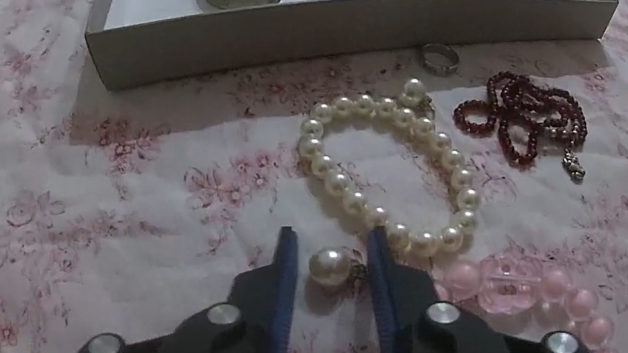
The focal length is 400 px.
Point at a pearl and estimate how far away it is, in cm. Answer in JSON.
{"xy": [329, 265], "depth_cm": 11.8}
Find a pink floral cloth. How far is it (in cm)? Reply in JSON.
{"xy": [8, 210], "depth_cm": 12.2}
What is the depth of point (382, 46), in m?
0.195
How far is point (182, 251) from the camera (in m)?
0.123
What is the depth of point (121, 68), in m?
0.158
